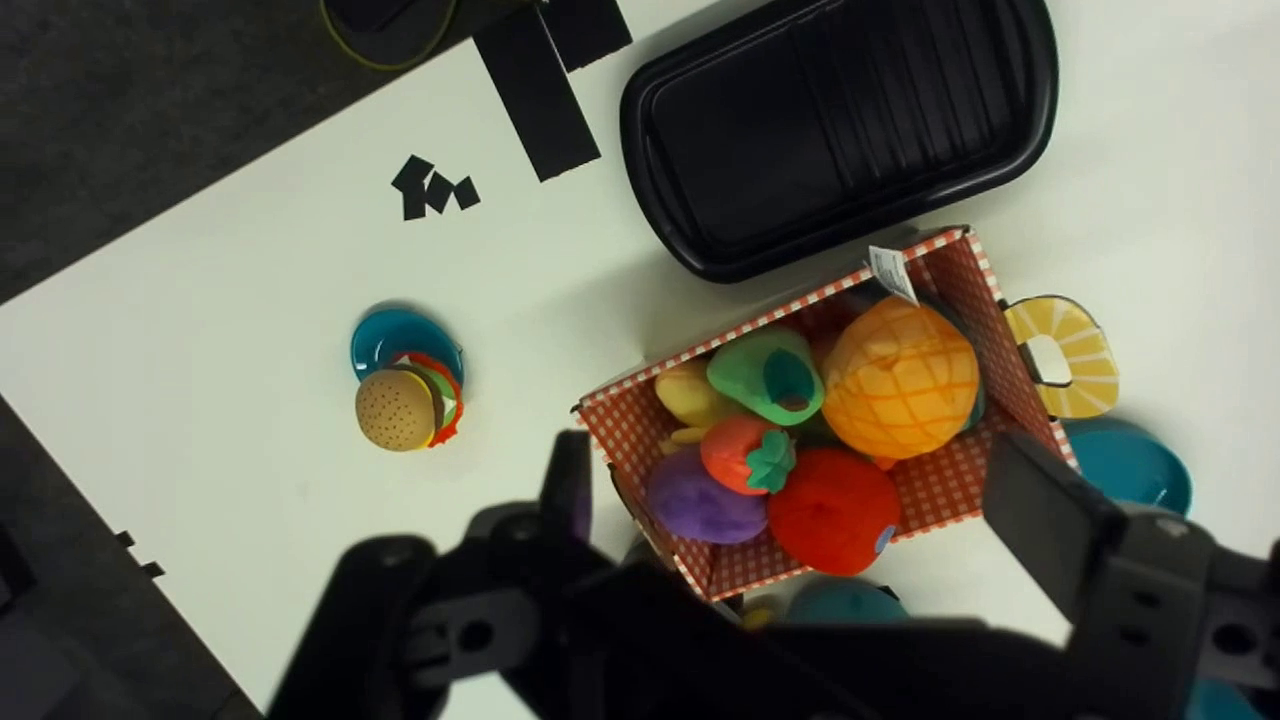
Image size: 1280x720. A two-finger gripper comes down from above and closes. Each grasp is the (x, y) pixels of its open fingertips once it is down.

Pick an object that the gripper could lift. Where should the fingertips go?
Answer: [[1150, 468], [1193, 449]]

